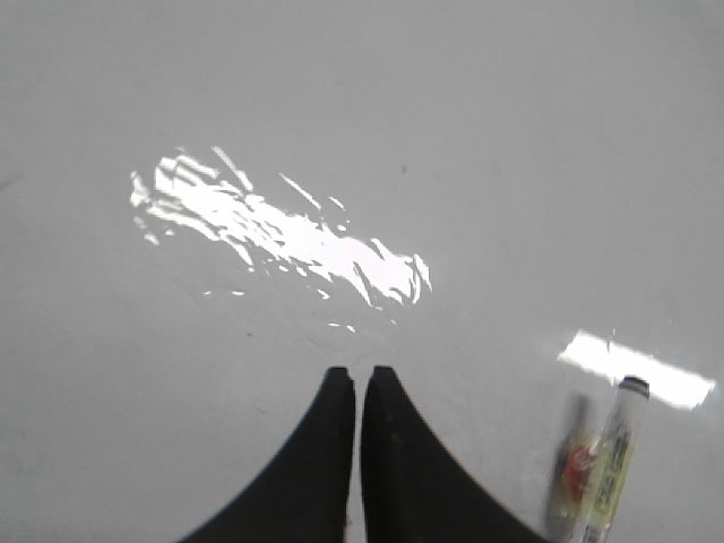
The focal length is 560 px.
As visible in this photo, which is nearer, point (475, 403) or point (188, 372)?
point (188, 372)

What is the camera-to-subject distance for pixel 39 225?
0.624 ft

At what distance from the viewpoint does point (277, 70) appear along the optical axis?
25.0 centimetres

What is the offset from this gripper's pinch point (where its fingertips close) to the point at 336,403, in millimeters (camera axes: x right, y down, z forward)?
(-4, -7, -22)

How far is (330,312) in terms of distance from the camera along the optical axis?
24.1 cm

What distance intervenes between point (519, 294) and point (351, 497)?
0.750 feet

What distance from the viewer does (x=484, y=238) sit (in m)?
0.298

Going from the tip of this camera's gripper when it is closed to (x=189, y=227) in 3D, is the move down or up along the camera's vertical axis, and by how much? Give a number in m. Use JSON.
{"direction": "up", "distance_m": 0.041}

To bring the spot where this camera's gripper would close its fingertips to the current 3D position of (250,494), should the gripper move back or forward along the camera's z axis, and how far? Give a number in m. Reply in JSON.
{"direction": "back", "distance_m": 0.046}

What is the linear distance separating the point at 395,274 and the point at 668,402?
0.692 feet

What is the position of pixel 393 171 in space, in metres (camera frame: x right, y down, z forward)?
(0.015, -0.038, 0.274)

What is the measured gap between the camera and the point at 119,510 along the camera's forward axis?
18.6 centimetres

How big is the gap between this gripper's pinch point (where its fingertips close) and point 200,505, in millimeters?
115

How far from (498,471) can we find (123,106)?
0.230m

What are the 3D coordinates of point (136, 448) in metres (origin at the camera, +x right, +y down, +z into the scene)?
(-0.077, 0.068, 0.192)

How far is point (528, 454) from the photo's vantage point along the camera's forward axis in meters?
0.281

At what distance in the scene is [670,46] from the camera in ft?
1.438

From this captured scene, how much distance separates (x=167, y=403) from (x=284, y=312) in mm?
56

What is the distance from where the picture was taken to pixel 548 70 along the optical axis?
1.161 ft

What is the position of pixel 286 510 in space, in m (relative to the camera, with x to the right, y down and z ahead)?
(-0.009, 0.031, 0.066)

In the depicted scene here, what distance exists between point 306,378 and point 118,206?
9.8cm

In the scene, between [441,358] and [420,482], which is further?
[441,358]

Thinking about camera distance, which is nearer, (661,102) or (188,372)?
(188,372)

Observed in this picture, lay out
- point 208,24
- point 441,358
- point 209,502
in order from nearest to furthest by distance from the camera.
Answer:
point 209,502 → point 208,24 → point 441,358

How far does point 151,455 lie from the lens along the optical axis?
19.4cm

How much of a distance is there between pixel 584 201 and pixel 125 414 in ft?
0.927

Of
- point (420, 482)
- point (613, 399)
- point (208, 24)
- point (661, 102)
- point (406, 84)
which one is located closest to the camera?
point (420, 482)
